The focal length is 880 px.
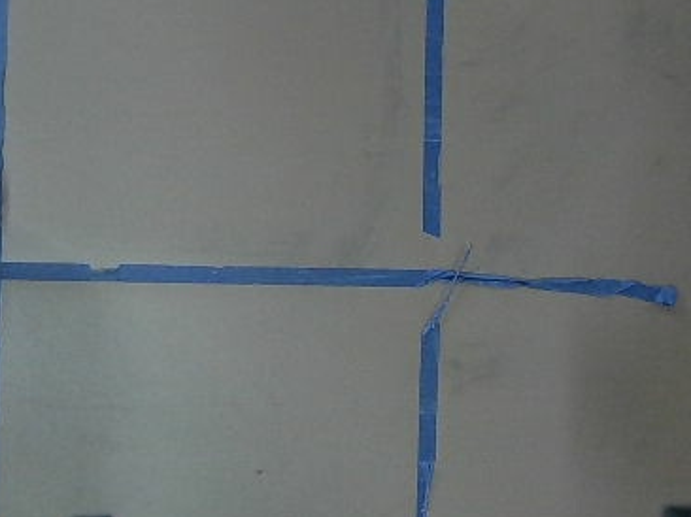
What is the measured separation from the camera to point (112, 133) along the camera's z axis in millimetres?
480

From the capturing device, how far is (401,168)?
48.5 cm

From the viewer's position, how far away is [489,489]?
0.497m

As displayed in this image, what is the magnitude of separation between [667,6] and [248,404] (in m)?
0.320

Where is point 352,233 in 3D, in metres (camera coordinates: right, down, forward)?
(0.004, -0.014, 0.487)

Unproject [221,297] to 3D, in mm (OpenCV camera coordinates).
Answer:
(-69, 21, 487)

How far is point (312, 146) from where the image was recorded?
0.483m

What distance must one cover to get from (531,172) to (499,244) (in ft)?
0.143

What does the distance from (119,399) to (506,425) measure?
21.5 centimetres

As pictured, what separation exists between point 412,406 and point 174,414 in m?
0.132

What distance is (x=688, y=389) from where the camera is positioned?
0.496 metres

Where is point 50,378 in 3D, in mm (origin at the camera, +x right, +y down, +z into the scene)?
(-165, 67, 487)

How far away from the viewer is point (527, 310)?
1.612ft

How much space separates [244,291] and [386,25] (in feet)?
0.548

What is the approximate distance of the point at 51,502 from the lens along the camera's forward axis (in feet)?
1.611

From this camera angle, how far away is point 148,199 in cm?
48.3

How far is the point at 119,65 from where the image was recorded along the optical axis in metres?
0.478

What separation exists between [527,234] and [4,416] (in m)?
0.308
